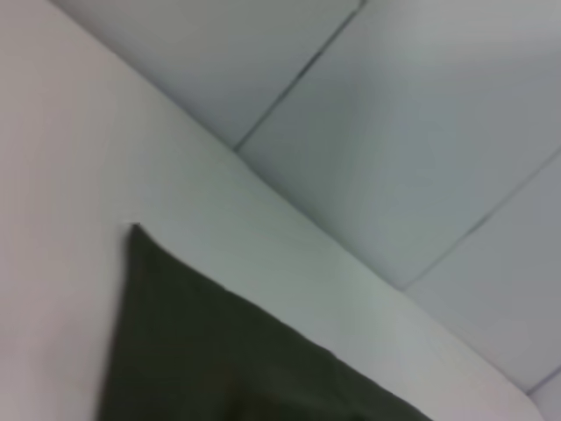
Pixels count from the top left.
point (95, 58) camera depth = 647 millimeters
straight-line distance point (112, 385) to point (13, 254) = 97 millimeters
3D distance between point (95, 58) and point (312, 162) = 317 millimeters
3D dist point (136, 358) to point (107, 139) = 260 millimeters
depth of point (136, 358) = 327 millimeters
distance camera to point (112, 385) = 298 millimeters
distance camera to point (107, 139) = 516 millimeters
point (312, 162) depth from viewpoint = 768 millimeters
